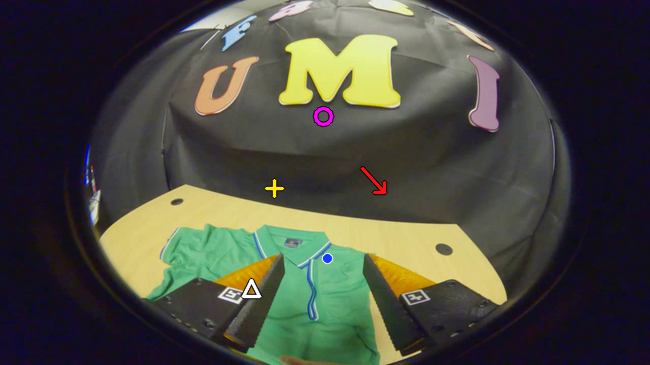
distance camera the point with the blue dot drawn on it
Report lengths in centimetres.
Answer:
The distance between the lens and the point with the blue dot drawn on it is 29.1 centimetres.
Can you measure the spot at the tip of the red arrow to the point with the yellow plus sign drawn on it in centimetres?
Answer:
The point with the yellow plus sign drawn on it lies at a distance from the spot at the tip of the red arrow of about 35.0 centimetres.
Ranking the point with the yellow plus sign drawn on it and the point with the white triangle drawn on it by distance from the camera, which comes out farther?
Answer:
When the point with the yellow plus sign drawn on it and the point with the white triangle drawn on it are compared by camera distance, the farther is the point with the yellow plus sign drawn on it.
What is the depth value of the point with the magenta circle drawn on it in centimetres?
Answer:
The depth of the point with the magenta circle drawn on it is 39.1 centimetres.
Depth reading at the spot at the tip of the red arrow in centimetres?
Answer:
The camera sees the spot at the tip of the red arrow at a depth of 44.5 centimetres.
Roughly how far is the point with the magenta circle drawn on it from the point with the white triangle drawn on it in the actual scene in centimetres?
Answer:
The distance separating the point with the magenta circle drawn on it and the point with the white triangle drawn on it is roughly 42.6 centimetres.
